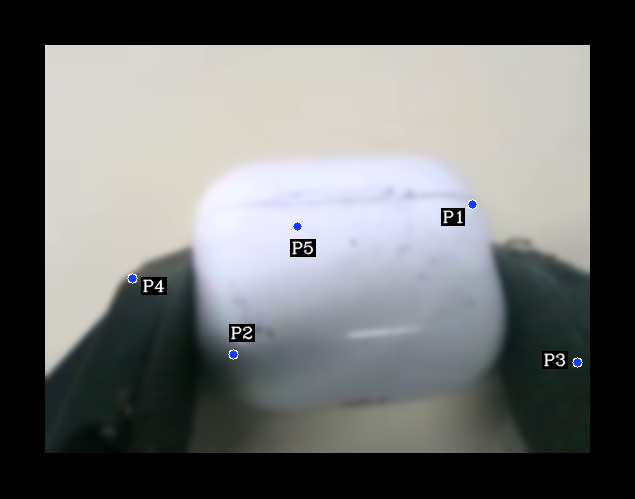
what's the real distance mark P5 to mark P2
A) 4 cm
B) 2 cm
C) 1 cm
B
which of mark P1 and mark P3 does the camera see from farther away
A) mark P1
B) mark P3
A
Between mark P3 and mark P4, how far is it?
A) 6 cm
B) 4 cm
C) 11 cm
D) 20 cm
A
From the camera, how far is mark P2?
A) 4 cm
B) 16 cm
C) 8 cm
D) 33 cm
C
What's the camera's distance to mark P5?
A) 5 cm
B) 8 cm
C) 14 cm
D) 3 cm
B
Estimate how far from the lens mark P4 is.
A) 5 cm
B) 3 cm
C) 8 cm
C
